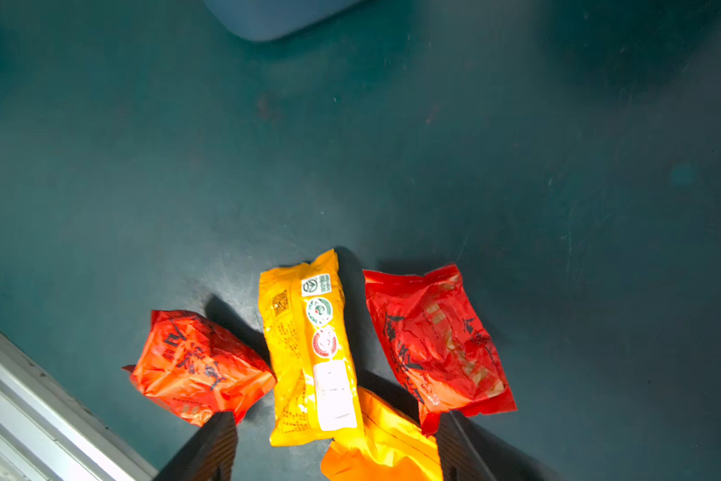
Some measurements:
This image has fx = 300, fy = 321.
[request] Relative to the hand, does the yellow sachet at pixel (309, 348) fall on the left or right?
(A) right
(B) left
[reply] B
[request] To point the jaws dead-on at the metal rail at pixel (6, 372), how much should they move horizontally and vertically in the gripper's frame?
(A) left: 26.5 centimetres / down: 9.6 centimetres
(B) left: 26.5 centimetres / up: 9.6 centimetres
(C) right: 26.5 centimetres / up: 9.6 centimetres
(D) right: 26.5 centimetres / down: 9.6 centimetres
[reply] A
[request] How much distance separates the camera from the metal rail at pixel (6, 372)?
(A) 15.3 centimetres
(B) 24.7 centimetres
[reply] B
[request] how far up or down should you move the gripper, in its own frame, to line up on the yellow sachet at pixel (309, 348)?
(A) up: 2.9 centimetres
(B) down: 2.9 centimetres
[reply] B
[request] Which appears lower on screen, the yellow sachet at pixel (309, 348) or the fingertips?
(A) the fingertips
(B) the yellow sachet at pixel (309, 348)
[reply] A
